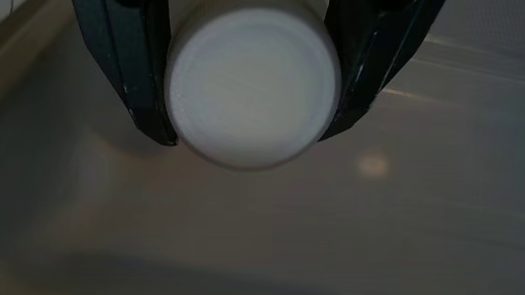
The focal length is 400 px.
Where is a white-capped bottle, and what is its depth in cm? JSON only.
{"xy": [250, 87], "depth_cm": 7.8}
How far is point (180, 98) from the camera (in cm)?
7.9
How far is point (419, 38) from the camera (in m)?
0.073
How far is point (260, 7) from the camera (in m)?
0.072
